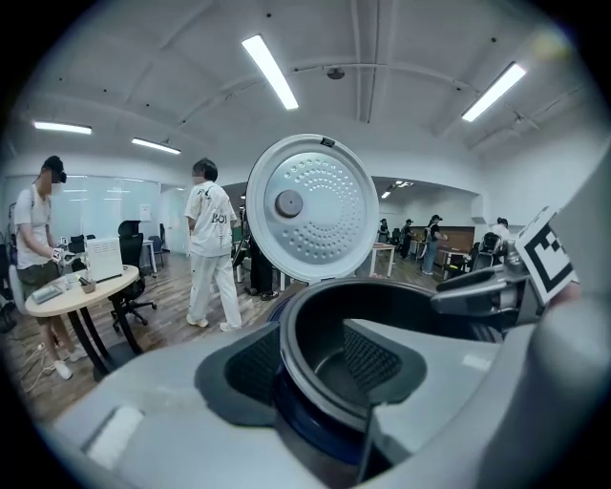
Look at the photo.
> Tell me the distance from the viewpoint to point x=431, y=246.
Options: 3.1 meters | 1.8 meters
3.1 meters
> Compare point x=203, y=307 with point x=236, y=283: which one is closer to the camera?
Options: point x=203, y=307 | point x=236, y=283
point x=203, y=307
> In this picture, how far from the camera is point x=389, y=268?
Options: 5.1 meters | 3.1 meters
3.1 meters
